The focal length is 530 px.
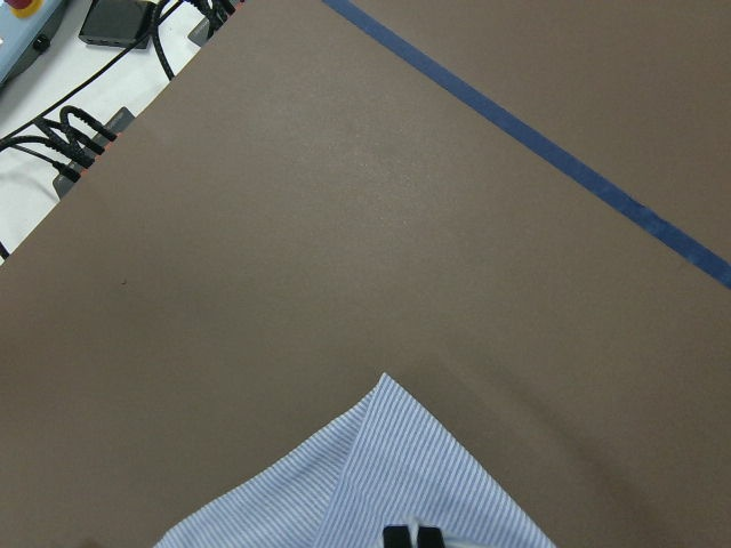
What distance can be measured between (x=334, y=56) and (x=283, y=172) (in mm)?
80

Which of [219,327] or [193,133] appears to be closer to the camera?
[219,327]

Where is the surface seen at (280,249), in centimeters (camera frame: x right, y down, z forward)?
(-4.9, -1.3, 29.9)

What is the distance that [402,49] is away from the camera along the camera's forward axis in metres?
0.312

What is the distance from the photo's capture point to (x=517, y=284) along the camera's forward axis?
26.4 cm

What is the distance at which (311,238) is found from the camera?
0.297 metres

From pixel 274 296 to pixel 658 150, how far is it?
0.213m

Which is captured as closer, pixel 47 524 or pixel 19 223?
pixel 47 524

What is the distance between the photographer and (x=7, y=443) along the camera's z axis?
308 millimetres

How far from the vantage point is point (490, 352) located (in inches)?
10.16

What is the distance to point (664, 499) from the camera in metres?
0.227

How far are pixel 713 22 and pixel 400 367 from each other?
24.3cm

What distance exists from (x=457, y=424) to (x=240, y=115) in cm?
22.2

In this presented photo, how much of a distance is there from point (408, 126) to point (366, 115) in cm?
2.7

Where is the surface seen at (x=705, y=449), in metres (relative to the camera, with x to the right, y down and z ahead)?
(0.147, 0.077, 0.229)

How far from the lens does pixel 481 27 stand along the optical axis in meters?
0.304

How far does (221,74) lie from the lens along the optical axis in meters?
0.338

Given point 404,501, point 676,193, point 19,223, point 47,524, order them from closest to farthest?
point 404,501 → point 676,193 → point 47,524 → point 19,223

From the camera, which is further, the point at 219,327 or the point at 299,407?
the point at 219,327

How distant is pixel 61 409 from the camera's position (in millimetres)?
306

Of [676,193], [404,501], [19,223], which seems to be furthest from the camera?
[19,223]

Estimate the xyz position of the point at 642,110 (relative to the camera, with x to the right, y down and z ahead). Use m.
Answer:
(0.142, -0.084, 0.271)

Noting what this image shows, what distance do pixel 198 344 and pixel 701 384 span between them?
9.93 inches
